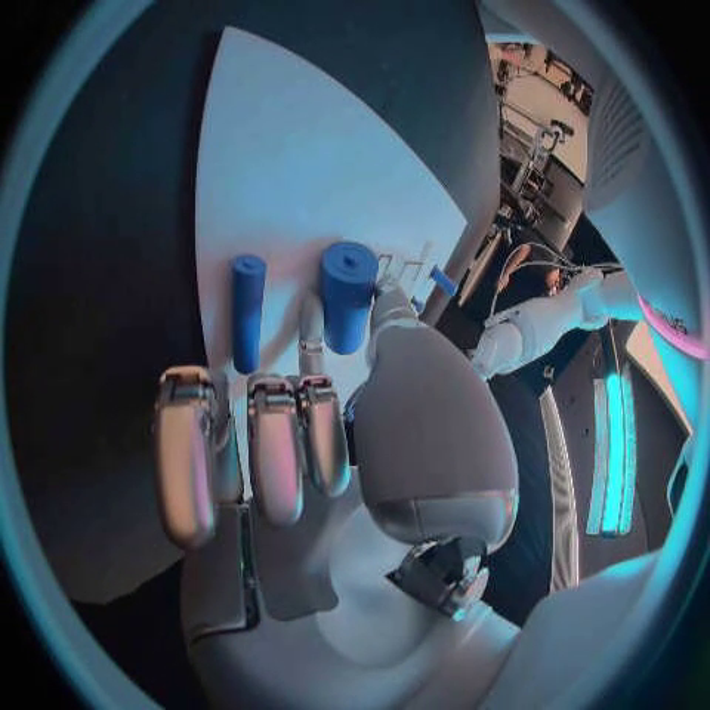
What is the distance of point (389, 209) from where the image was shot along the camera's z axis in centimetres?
13.3

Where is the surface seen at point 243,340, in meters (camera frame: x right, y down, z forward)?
(-0.051, -0.005, 0.087)

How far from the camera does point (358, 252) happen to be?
0.387ft

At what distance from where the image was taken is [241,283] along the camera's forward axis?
72mm

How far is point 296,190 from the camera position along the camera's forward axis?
0.257ft

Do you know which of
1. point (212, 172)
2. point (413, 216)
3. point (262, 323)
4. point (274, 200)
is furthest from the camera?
point (413, 216)

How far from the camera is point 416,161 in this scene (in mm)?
120

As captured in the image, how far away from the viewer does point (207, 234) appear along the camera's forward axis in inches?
2.41

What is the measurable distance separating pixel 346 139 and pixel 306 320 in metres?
0.086

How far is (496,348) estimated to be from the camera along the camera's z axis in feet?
1.179

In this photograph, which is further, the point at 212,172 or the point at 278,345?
the point at 278,345

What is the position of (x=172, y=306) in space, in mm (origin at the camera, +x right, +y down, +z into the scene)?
(-78, -17, 66)

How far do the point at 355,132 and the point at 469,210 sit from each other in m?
0.306

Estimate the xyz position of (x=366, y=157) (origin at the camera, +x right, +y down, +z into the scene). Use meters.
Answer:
(0.009, -0.090, 0.091)

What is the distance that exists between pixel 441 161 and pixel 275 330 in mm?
188

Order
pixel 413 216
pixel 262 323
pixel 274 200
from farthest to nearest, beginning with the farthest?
pixel 413 216
pixel 262 323
pixel 274 200

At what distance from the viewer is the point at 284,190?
7.4 cm

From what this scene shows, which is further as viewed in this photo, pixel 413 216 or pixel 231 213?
pixel 413 216

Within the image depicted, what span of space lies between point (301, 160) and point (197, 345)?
0.289 feet

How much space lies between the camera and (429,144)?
0.382 feet

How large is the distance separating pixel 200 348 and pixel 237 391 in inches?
1.65

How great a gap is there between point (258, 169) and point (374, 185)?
7.6 centimetres
